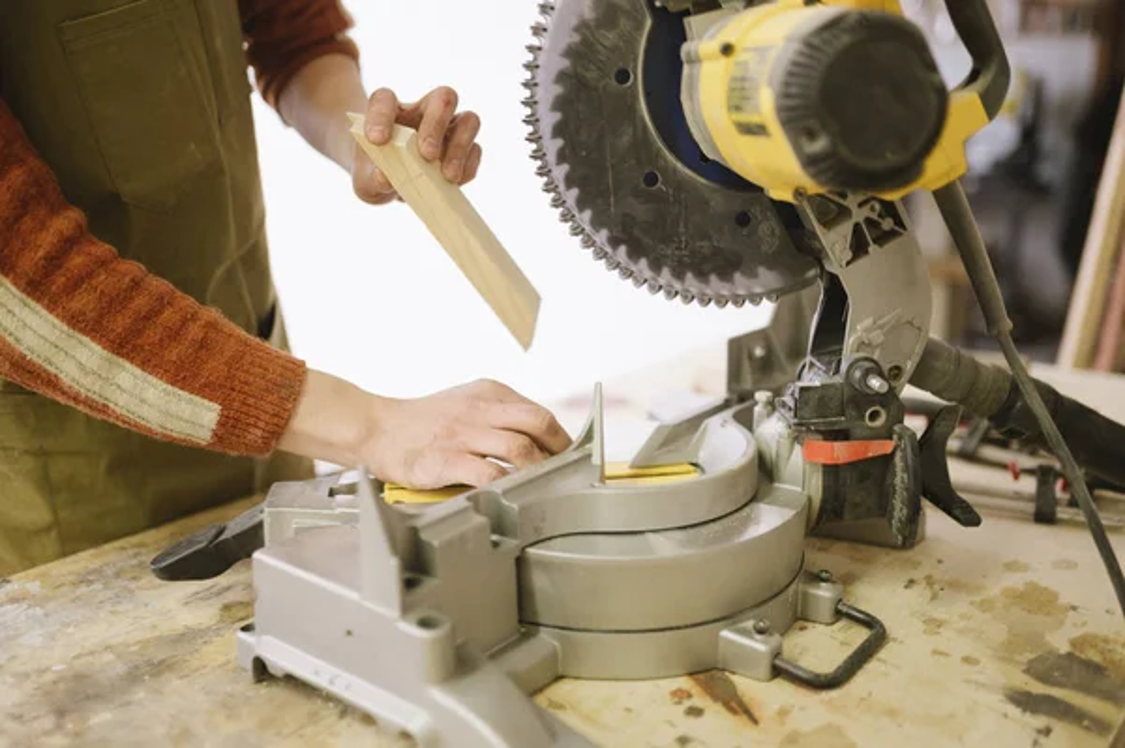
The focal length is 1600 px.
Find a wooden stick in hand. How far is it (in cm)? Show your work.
Pixel: (456, 229)
Edges: (360, 115), (535, 327)
Size in pixels = √((535 − 360)² + (327 − 115)²) = 275 px
Physical size ≈ 18.0 cm
Depth = focal length × physical size / size in pixels = 1600 × 18.0 / 275 = 104.7 cm
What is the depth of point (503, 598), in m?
0.934
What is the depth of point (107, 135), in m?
1.137
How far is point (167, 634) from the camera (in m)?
1.017
